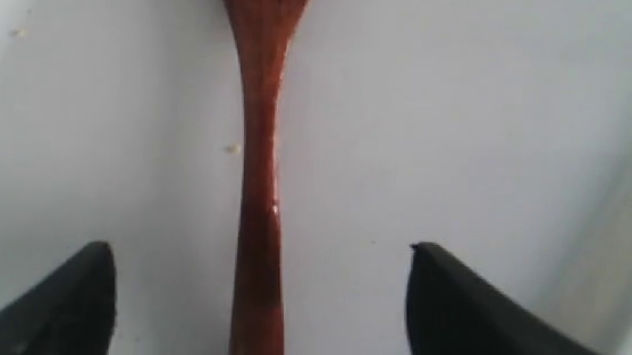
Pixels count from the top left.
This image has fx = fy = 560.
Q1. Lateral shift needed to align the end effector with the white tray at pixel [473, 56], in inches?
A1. right 2.1 in

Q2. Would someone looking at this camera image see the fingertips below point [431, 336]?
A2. no

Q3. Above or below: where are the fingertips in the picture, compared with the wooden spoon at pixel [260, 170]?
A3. below

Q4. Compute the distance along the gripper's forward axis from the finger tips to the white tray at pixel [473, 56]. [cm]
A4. 4.0 cm

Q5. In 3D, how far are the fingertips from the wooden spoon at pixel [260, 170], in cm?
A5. 3.0 cm

